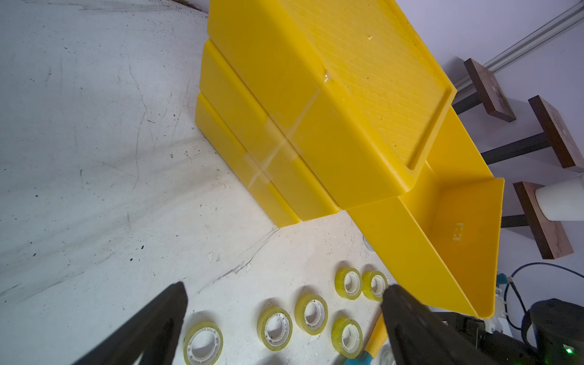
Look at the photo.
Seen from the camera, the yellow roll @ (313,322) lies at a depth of 30.7 centimeters.
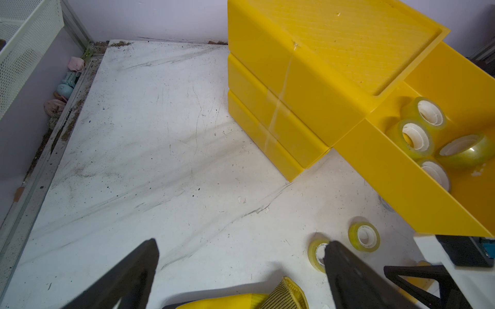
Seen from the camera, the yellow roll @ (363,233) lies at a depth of 32.4 centimeters.
